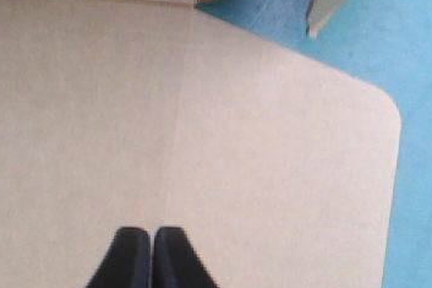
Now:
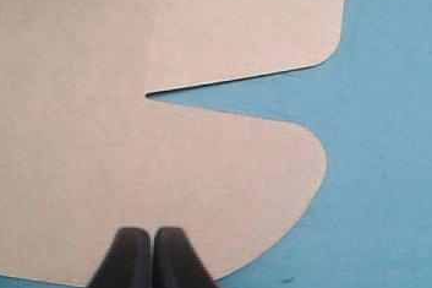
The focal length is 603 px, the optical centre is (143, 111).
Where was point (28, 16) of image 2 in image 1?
[17, 283]
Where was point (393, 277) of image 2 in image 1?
out of view
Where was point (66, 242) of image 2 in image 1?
out of view
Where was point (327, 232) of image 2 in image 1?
out of view
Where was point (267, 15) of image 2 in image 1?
out of view
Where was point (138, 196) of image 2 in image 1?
out of view
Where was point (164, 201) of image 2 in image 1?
out of view
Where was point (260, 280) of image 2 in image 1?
out of view
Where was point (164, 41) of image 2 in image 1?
out of view
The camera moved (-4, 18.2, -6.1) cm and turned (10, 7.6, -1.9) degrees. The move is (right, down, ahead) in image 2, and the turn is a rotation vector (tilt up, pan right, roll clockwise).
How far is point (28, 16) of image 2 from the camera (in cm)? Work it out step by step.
In image 1: (17, 283)
Lens distortion: small
With the camera's turn undone = (17, 283) rotated by (-10, -7.6, 1.9) degrees = (-90, 408)
Parallax in y = 408 − 16 = 392 px
Pixels from centre = 408 − 111 = 297 px
Depth = (focal length × move down − pixels from centre × move ahead) / parallax = (603 × 18.2 − 297 × (-6.1)) / 392 = (10974.6 − (-1811.7)) / 392 = 12786.3 / 392 = 32.6 cm
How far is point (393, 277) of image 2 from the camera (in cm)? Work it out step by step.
In image 1: out of view, so can't triangulate
Depth ≈ 29.7 cm
